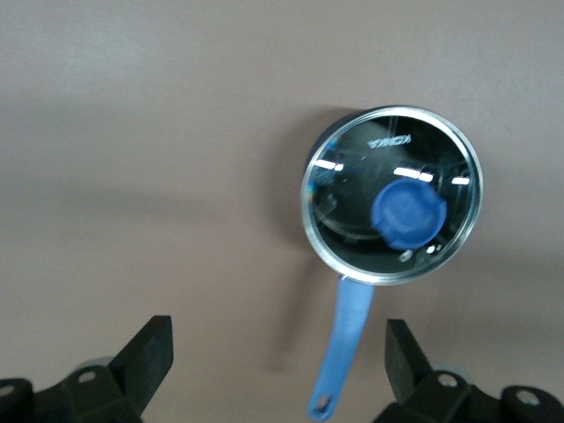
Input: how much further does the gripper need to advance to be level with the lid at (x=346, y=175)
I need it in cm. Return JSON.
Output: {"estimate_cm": 22.3}
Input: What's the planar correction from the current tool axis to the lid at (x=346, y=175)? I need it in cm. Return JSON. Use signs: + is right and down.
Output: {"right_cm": 5.6, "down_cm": -7.1}
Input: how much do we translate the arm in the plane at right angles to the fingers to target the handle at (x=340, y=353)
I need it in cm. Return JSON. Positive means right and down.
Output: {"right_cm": 5.0, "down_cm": 11.3}
